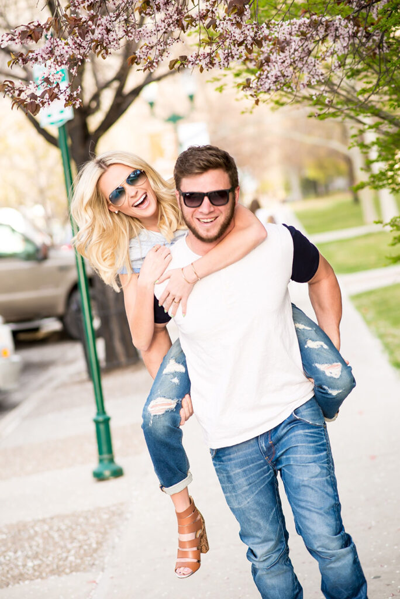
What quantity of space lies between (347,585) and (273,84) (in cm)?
220

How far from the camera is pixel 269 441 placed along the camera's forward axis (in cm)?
276

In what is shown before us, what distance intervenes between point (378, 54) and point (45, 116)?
8.97ft

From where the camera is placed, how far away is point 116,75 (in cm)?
934

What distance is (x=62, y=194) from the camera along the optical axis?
2847 centimetres

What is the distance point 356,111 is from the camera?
4.45m

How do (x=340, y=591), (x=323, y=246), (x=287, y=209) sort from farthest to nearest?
(x=287, y=209) > (x=323, y=246) > (x=340, y=591)

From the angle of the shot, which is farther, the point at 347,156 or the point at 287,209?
the point at 287,209

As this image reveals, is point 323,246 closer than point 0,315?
No

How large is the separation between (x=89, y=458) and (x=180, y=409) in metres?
3.78

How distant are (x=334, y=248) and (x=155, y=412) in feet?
55.7

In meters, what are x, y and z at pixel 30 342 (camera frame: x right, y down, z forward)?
(-3.34, 0.84, 14.77)

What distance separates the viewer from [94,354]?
19.9 feet

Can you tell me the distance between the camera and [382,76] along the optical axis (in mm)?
3637

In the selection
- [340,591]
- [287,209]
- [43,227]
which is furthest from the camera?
[287,209]

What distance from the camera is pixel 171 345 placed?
332cm

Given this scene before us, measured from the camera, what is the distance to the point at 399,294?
11594 mm

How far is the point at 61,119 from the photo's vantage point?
5.57 meters

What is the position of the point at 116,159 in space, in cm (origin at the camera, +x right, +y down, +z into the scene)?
(-36, -60, 320)

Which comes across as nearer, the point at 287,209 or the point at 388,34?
the point at 388,34

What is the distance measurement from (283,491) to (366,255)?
12393 mm

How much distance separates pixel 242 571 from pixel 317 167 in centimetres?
5995

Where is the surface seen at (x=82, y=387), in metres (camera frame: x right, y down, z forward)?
(-1.57, 1.17, 9.99)
